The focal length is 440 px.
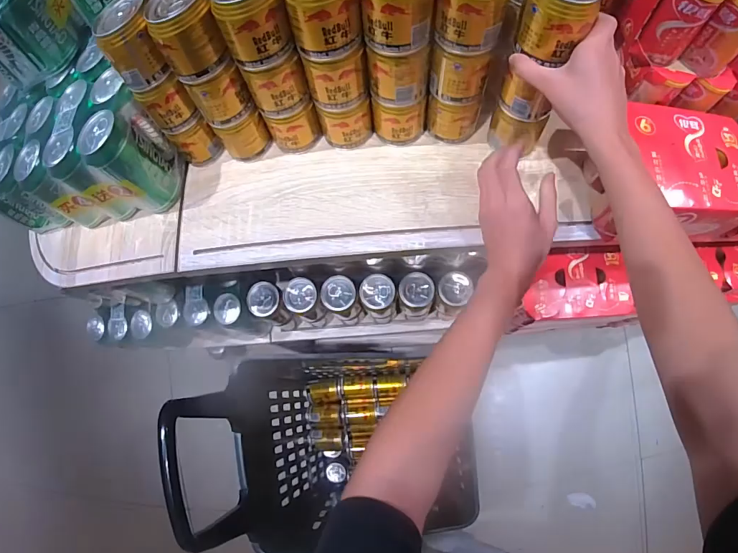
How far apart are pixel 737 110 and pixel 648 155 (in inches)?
8.45

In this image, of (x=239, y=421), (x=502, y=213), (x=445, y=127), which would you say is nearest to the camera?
(x=502, y=213)

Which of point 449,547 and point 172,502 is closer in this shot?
point 172,502

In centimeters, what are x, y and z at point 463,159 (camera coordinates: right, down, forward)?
(11.5, -14.7, 53.3)

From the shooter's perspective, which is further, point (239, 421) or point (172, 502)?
point (239, 421)

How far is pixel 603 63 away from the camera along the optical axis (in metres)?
0.307

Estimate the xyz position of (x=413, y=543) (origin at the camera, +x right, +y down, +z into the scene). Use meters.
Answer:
(0.023, 0.200, 0.289)

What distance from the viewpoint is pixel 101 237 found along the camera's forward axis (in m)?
0.560

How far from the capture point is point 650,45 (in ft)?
1.115

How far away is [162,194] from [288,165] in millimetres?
170

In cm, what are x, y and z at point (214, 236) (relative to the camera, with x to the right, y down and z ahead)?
(-19.8, -5.0, 53.4)

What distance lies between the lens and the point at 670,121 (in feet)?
1.280

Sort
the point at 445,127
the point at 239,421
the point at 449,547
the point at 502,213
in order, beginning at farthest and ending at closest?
1. the point at 449,547
2. the point at 239,421
3. the point at 445,127
4. the point at 502,213

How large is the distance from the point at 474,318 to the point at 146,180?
1.354 ft

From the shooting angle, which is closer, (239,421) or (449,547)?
(239,421)

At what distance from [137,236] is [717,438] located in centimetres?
67.0

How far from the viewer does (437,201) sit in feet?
1.715

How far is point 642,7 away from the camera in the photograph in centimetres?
31.7

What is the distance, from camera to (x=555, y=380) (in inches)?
50.02

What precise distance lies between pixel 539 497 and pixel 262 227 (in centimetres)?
128.4

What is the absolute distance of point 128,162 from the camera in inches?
17.38

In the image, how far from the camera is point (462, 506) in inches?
33.77

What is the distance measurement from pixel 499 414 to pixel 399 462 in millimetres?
1085
